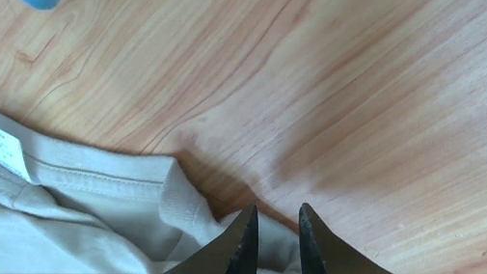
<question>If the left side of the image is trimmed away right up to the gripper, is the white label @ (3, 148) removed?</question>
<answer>yes</answer>
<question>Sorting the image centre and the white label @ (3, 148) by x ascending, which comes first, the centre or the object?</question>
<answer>the object</answer>
